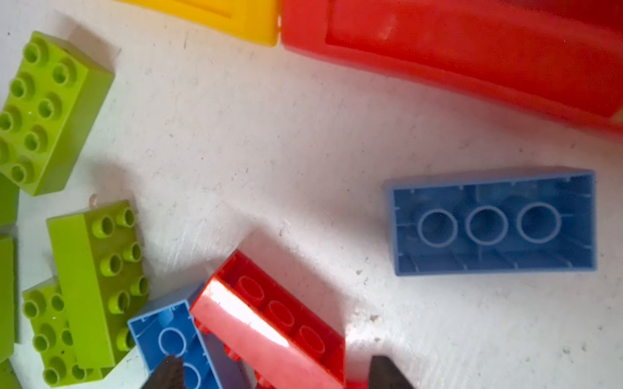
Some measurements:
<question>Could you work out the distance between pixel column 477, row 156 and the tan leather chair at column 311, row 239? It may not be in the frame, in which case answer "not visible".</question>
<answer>not visible</answer>
<question>Give a pixel on a red lego, and its distance along the optical axis in mm. It may not be in the frame, in which case answer "not visible".</question>
<answer>column 266, row 335, 139 mm</answer>
<question>At what distance from the camera does pixel column 129, row 81 appear?</question>
<answer>157 mm</answer>
